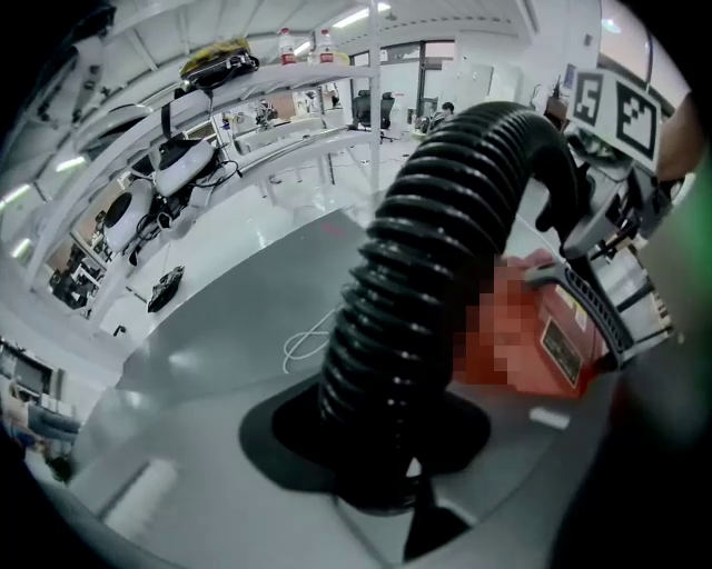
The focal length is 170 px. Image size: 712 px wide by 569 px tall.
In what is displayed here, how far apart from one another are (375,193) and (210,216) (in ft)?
6.100

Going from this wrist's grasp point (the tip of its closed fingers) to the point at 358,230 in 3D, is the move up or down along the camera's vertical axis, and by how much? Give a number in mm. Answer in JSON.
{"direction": "up", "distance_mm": 328}

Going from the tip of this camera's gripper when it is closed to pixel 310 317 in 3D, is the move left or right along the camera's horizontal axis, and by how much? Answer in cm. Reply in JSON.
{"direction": "left", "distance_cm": 19.0}

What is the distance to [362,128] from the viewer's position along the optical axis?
87.9 cm

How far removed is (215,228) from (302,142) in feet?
3.947

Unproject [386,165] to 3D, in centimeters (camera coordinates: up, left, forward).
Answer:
(174.5, -36.3, 214.1)

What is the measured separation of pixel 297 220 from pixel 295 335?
2.785ft

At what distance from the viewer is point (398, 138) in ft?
10.477

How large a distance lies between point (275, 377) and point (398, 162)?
287.9cm

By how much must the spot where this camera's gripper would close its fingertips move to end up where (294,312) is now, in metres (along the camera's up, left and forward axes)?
(-0.054, 0.259, 0.485)

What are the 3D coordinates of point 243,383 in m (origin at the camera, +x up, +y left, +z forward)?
(-0.341, 0.403, 0.451)

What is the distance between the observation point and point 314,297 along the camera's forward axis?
24.73 inches

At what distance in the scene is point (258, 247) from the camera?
37.49 inches

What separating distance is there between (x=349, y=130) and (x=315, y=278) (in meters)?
0.970

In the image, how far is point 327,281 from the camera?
667 millimetres

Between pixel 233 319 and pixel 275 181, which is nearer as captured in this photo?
pixel 233 319

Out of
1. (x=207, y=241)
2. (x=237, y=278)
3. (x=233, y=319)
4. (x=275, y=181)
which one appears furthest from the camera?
(x=275, y=181)

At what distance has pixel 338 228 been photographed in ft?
2.788

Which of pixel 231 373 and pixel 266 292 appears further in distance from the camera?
pixel 266 292

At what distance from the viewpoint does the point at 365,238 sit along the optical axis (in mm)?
802

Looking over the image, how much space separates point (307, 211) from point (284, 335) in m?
0.944

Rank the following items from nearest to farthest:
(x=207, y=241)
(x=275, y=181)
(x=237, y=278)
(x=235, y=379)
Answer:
(x=235, y=379), (x=237, y=278), (x=207, y=241), (x=275, y=181)

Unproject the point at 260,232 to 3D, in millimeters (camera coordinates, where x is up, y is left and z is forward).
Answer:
(360, 705, 1046)

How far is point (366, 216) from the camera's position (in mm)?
902

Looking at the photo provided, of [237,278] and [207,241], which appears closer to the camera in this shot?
[237,278]

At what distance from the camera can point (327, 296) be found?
0.630 meters

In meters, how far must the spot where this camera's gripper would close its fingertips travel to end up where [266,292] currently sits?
0.672
